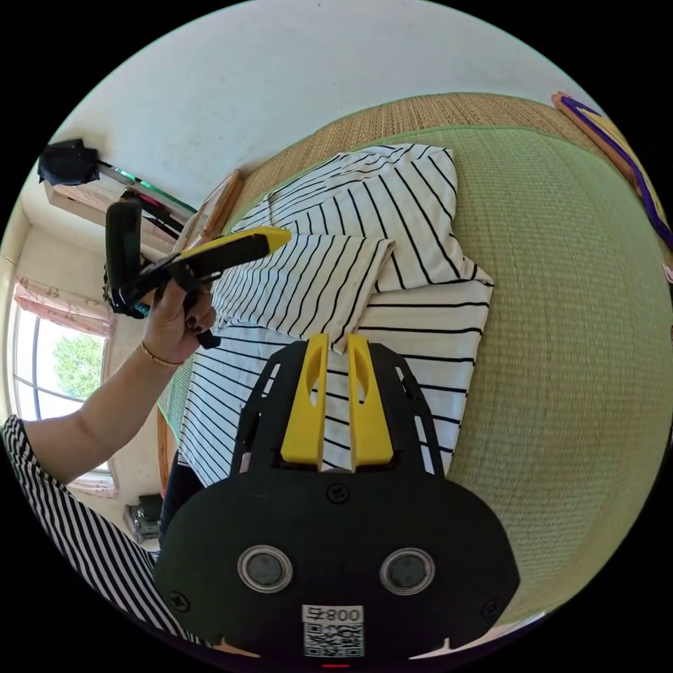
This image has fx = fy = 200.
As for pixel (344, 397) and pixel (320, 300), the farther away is pixel (320, 300).
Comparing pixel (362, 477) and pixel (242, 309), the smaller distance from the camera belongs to pixel (362, 477).
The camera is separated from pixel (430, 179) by 18 centimetres.
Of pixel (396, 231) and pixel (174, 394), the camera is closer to pixel (396, 231).
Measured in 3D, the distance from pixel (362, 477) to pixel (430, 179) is 30 centimetres.
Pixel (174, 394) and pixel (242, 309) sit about 44 centimetres from each other.
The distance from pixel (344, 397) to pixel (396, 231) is 19 centimetres.
